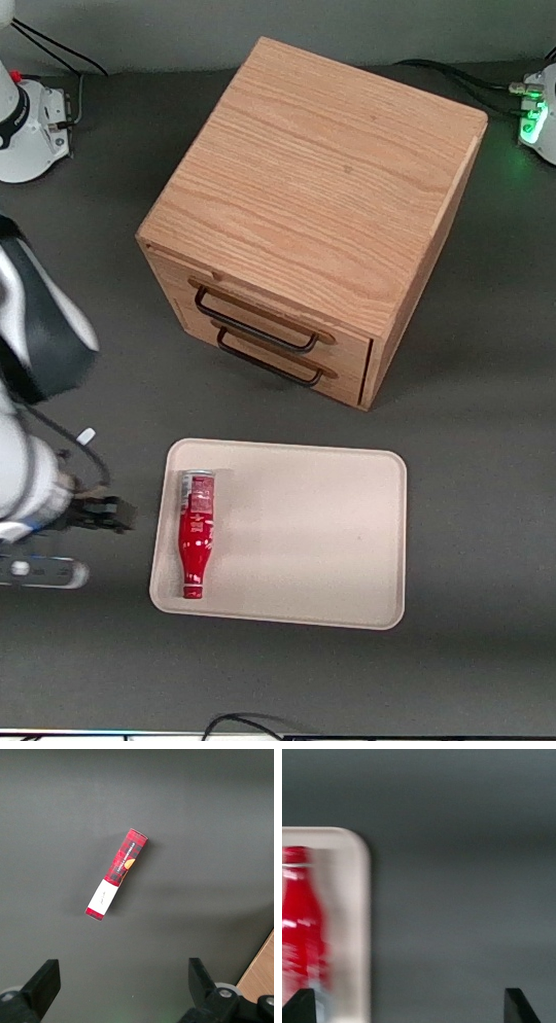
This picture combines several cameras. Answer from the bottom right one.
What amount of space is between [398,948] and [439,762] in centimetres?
20.8

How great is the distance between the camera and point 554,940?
1.147 ft

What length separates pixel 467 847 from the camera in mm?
348

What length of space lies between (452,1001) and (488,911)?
10.9 cm

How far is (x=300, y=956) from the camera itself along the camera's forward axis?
0.318m

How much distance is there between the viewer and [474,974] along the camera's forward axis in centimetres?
35.5

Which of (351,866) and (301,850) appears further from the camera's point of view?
(351,866)

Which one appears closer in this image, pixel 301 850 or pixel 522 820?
pixel 301 850

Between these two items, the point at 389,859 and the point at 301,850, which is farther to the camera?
the point at 389,859

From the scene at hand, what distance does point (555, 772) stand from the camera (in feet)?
1.116

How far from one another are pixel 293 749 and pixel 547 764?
0.276 metres

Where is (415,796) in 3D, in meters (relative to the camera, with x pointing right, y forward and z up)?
(-0.004, 0.347, 0.098)

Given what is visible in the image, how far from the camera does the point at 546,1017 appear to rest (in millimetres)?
355

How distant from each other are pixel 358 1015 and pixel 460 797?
10.50 inches

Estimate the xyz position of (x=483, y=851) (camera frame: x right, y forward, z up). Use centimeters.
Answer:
(7.0, 34.8, 3.8)

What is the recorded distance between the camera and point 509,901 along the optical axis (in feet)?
1.147

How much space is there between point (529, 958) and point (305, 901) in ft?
0.799

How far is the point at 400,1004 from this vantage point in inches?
14.21

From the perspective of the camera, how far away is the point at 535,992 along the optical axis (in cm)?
35.4

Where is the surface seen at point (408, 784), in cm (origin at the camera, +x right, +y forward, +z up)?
(-1.1, 34.7, 11.0)

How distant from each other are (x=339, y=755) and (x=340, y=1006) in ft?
0.911
